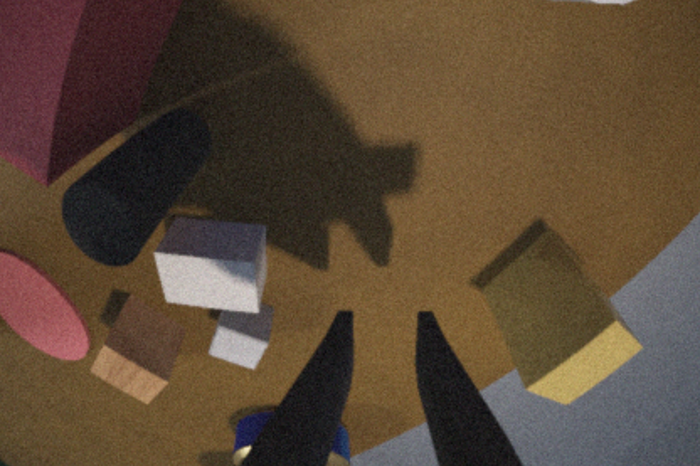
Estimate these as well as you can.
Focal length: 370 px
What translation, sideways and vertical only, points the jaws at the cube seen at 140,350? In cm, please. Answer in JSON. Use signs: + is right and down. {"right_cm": -11.8, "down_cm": 2.9}
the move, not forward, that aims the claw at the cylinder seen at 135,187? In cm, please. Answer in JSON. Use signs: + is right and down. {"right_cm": -6.1, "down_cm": -6.0}
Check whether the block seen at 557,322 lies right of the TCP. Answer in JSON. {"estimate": true}
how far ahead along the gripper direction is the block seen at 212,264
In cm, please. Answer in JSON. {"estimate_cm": 0.7}
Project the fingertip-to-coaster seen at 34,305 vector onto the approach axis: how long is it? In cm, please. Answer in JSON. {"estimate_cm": 2.4}
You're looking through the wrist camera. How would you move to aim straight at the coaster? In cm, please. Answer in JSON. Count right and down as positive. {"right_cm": -22.1, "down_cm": 2.5}
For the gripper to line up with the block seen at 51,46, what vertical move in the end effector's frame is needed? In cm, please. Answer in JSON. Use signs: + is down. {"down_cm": -9.6}
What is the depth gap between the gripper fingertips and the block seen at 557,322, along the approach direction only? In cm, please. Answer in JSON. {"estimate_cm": 1.1}
